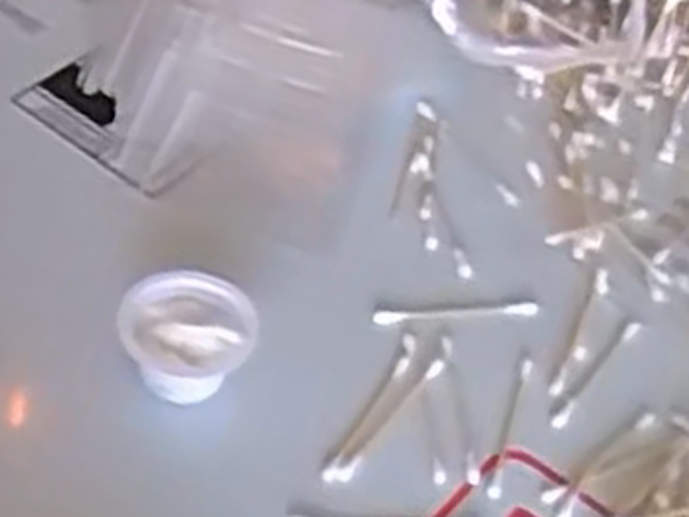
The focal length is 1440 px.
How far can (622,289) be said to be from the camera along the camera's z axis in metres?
0.64

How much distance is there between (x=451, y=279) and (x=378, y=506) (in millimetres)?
125

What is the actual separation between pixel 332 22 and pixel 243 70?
6.3 cm

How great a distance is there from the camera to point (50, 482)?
1.778ft

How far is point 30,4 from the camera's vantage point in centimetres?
72.6

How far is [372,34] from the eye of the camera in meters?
0.73

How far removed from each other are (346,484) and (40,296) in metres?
0.15

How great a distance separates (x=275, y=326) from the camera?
1.950 feet

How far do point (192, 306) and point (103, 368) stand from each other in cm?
4.5

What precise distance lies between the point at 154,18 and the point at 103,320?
19.2 centimetres

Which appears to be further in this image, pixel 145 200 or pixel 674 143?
pixel 674 143

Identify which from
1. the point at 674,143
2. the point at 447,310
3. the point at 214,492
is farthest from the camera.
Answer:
the point at 674,143

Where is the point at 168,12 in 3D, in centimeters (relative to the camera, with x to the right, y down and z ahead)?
(-8.8, -12.3, 71.6)

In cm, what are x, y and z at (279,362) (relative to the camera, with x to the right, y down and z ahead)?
(-2.6, 4.2, 58.2)

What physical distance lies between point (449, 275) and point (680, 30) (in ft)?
0.67

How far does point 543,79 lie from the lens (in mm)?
729

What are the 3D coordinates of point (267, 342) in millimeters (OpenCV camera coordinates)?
(-31, 34, 587)

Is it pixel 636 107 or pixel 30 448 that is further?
pixel 636 107

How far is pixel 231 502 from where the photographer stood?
54.3 cm

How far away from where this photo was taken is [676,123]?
725 millimetres

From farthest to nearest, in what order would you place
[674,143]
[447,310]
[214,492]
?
1. [674,143]
2. [447,310]
3. [214,492]

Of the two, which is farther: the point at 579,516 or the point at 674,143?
the point at 674,143

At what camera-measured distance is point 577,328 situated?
625 mm
